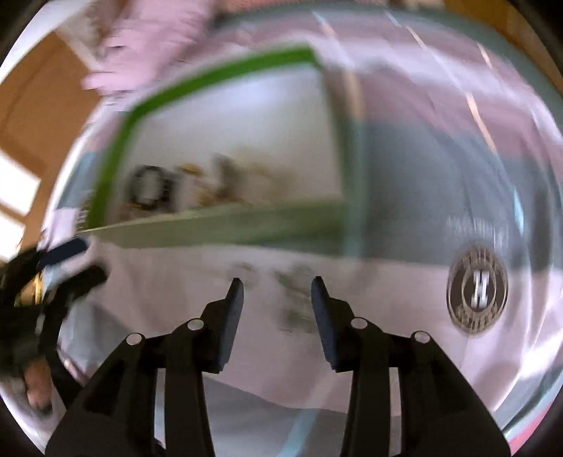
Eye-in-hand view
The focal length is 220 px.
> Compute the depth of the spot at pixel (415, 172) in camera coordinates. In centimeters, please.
approximately 17.6 cm
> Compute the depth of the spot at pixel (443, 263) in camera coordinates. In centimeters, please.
approximately 14.5 cm
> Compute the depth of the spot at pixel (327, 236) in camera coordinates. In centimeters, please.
approximately 17.1 cm
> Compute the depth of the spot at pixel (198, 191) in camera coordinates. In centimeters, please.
approximately 23.2 cm
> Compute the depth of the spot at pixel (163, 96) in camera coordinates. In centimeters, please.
approximately 23.3 cm
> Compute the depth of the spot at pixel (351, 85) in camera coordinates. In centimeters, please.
approximately 23.2 cm
